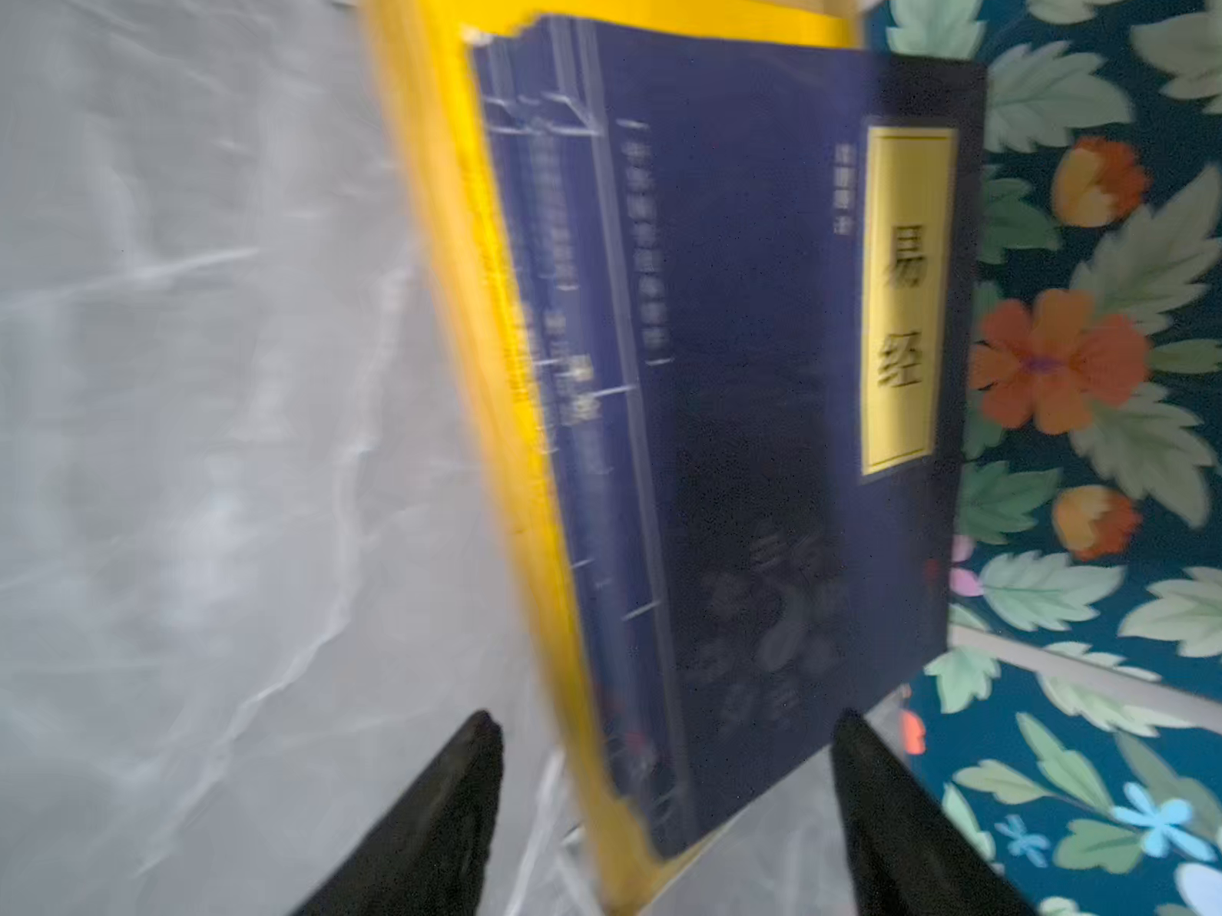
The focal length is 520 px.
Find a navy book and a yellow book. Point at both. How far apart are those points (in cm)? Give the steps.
Navy book: at (757, 181), depth ≈ 12.6 cm
Yellow book: at (419, 28), depth ≈ 12.0 cm
Offset across the image ≈ 8.5 cm
Depth offset = 12.6 - 12.0 = 0.6 cm
Straight-line distance = √(offset across the image² + depth offset²) = √(8.5² + 0.6²) = 8.5 cm
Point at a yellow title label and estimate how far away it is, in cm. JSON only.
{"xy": [911, 156], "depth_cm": 14.5}
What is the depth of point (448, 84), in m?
0.121
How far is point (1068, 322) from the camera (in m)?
0.266
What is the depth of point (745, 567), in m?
0.142
